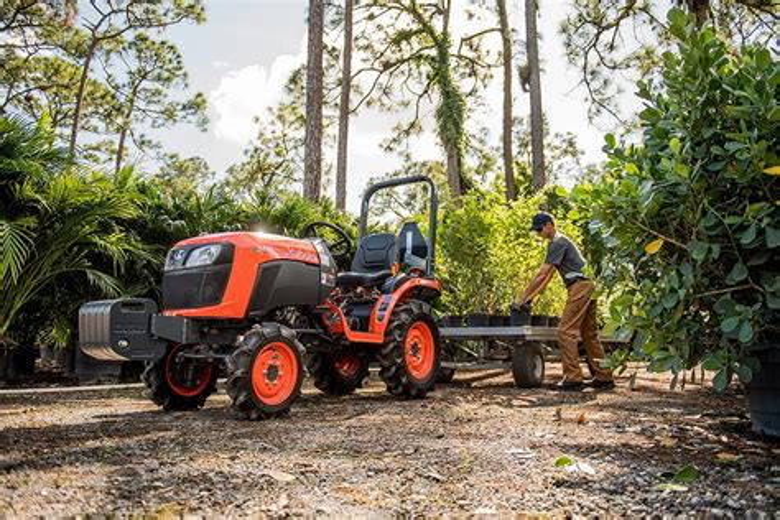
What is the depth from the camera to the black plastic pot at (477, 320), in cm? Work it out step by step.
Opposite edges: (465, 319), (489, 319)
Actual span across the view ≈ 23.6 cm
Span in the image = 489 - 465 = 24 px
Focal length ≈ 790 px
Distance from the camera = focal length · actual span / span in the image = 790 · 23.6 / 24 = 776.8 cm
